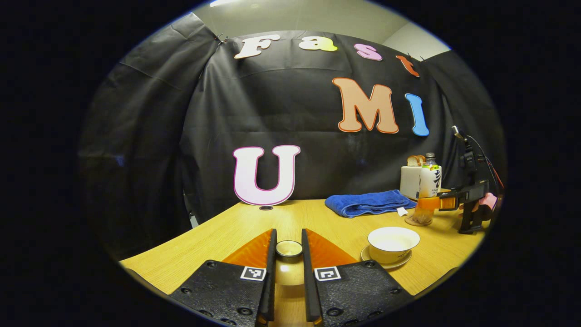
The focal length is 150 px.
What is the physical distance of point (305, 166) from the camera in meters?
0.618

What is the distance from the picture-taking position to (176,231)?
0.430m

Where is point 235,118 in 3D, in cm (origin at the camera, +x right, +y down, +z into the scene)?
(-24.7, -23.7, 59.6)

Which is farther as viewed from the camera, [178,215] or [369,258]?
[178,215]

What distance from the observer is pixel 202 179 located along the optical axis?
554 mm

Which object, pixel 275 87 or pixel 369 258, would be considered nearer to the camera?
pixel 369 258

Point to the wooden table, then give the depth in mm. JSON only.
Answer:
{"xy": [236, 227], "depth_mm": 309}

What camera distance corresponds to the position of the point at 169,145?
450mm

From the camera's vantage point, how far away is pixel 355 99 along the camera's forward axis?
0.552m

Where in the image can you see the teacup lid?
[289,249]

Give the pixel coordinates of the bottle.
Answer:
(429, 180)

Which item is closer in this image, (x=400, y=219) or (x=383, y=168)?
(x=400, y=219)

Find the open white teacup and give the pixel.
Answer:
[393,239]

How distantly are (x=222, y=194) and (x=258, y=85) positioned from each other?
0.598m

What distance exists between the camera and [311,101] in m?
0.584

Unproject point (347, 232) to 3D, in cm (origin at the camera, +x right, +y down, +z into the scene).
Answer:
(13.6, 18.1, 28.8)

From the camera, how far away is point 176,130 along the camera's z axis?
480mm

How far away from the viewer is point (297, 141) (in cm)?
61.3

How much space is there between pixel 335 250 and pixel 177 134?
70.4cm

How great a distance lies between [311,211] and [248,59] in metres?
0.913

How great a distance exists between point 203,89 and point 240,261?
800 millimetres
